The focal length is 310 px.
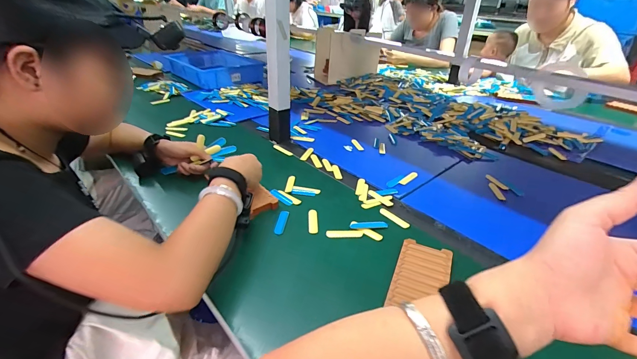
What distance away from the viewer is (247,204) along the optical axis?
0.508 metres

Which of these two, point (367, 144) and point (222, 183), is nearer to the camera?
point (222, 183)

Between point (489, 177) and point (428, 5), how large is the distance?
1.243 metres

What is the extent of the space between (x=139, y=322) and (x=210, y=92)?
78.1 cm

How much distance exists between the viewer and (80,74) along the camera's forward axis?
41.4 cm

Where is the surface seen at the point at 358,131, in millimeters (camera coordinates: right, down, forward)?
(113, -135, 890)

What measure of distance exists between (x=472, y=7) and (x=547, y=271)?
121.9 cm

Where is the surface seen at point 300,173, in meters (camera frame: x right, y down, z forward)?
(-0.040, -0.013, 0.694)

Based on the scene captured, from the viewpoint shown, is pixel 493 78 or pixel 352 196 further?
pixel 493 78

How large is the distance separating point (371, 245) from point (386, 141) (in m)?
0.385

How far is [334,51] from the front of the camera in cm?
122.3

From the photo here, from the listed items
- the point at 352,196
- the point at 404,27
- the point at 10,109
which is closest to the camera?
the point at 10,109

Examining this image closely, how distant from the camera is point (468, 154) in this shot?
2.542ft

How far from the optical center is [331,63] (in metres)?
1.242

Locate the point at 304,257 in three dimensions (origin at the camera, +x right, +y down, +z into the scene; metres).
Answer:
(-0.023, 0.124, 0.500)

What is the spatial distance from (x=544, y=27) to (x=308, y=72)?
1.016m

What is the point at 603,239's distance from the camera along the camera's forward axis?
0.705ft

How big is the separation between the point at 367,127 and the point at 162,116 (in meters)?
0.701

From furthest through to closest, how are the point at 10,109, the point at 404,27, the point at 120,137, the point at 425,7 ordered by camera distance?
the point at 404,27 → the point at 425,7 → the point at 120,137 → the point at 10,109

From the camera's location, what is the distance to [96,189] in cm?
90.2

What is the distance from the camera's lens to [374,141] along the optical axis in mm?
821

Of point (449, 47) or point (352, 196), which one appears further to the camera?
point (449, 47)

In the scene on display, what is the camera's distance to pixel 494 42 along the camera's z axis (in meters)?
1.442
